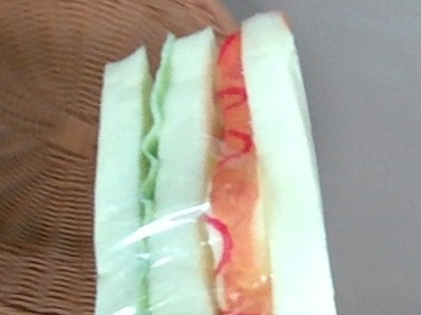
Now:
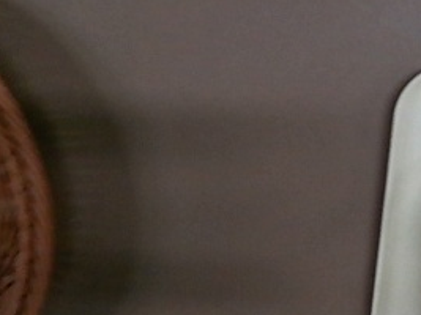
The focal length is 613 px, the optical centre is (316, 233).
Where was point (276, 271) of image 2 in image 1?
[416, 244]
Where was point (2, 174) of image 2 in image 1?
hidden
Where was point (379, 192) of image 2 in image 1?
out of view
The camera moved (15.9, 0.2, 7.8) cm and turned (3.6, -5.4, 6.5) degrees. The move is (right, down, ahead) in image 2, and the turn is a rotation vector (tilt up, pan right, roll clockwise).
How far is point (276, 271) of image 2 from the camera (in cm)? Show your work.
Same point in image 1: (416, 244)
Lens distortion: small
Without the rotation = (416, 244) rotated by (-3.6, 5.4, -6.5) degrees = (479, 268)
Parallax in x = 479 - 276 = 203 px
Pixels from centre = 479 - 316 = 163 px
Depth = (focal length * move right - pixels from centre * move ahead) / parallax = (613 * 15.9 - 163 * 7.8) / 203 = (9746.7 - 1271.4) / 203 = 8475.3 / 203 = 41.8 cm
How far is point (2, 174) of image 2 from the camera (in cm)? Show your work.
Same point in image 1: hidden, so can't triangulate
Depth ≈ 38.9 cm
